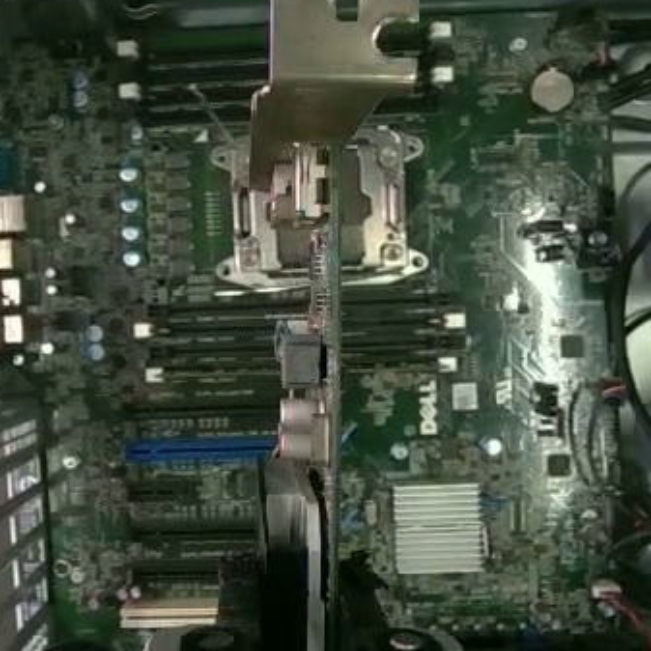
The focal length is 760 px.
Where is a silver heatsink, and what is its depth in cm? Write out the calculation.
Location: (437, 524)
Edges: (437, 484), (440, 575)
Size in pixels = √((440 - 437)² + (575 - 484)²) = 91 px
Actual size ≈ 4.5 cm
Distance from the camera = focal length × actual size / size in pixels = 760 × 4.5 / 91 = 37.6 cm
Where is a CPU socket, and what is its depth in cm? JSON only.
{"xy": [244, 205], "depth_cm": 37.0}
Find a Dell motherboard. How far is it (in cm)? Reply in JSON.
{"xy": [499, 321], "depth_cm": 36.9}
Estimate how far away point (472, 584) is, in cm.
37.5
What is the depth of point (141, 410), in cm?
37.8
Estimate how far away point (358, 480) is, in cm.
37.6
